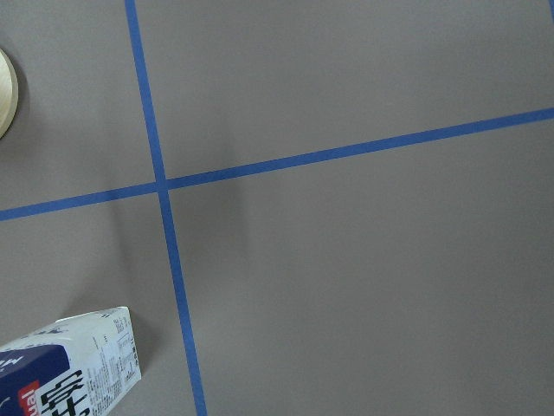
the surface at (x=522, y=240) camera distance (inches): 15.0
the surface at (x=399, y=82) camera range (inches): 15.2
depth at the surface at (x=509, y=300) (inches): 15.0
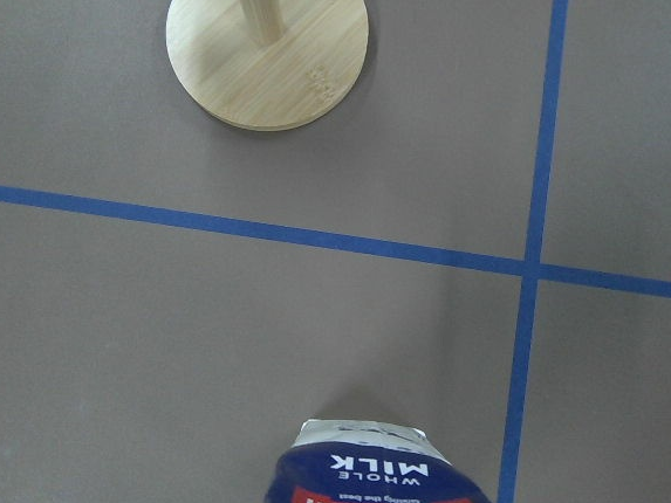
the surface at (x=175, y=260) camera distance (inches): 13.6
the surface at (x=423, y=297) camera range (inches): 13.5
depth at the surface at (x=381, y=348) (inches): 13.3
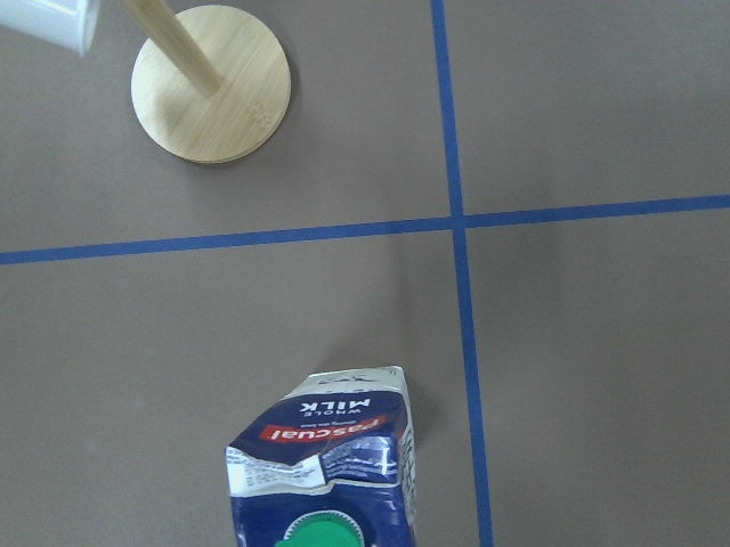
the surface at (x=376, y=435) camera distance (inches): 8.8
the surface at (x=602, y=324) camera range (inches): 16.0
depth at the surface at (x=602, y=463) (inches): 15.8
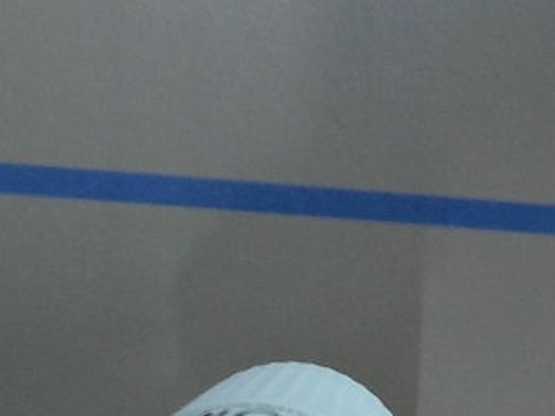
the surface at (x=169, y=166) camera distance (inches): 10.2
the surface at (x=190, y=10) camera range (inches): 10.2
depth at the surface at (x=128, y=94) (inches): 10.3
